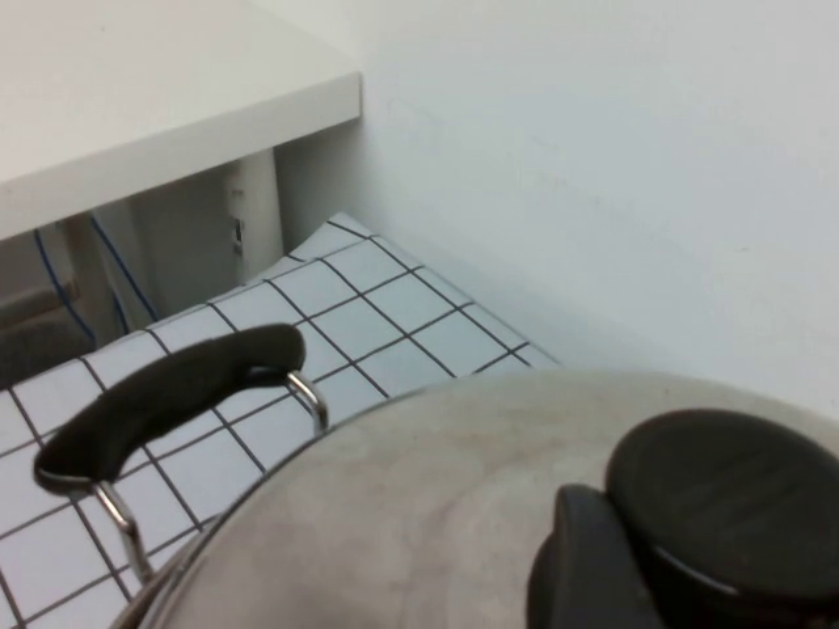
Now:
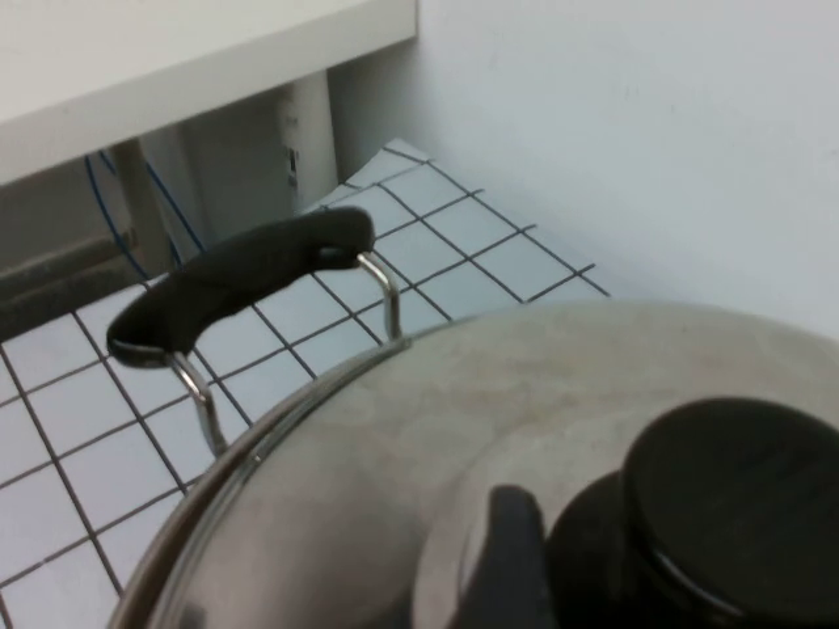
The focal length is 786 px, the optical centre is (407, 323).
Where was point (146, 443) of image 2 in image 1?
[79, 527]
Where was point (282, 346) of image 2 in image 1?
[221, 425]
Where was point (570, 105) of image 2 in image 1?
[504, 191]
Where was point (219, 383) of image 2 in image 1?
[155, 463]
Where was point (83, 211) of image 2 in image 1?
[25, 263]
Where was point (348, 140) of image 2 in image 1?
[294, 209]
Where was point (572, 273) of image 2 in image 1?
[506, 351]
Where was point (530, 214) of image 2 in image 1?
[468, 289]
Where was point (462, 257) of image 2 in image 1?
[400, 334]
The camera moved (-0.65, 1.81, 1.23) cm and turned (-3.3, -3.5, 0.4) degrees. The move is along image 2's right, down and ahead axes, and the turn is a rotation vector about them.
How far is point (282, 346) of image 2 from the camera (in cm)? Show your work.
In image 1: (221, 425)
Lens distortion: small
Without the rotation = (221, 425) rotated by (3.3, 3.5, -0.4) degrees = (273, 379)
Disparity in y = 379 - 346 = 33 px
Pixels from centre = 379 - 323 = 56 px
Depth = (focal length * move down - pixels from centre * move ahead) / disparity = (786 * 1.81 - 56 * 1.23) / 33 = (1422.66 - 68.88) / 33 = 1353.78 / 33 = 41.0 cm
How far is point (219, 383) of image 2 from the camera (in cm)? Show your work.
In image 1: (155, 463)
Lens distortion: small
Without the rotation = (155, 463) rotated by (3.3, 3.5, -0.4) degrees = (210, 416)
Disparity in y = 416 - 383 = 33 px
Pixels from centre = 416 - 323 = 93 px
Depth = (focal length * move down - pixels from centre * move ahead) / disparity = (786 * 1.81 - 93 * 1.23) / 33 = (1422.66 - 114.39) / 33 = 1308.27 / 33 = 39.6 cm
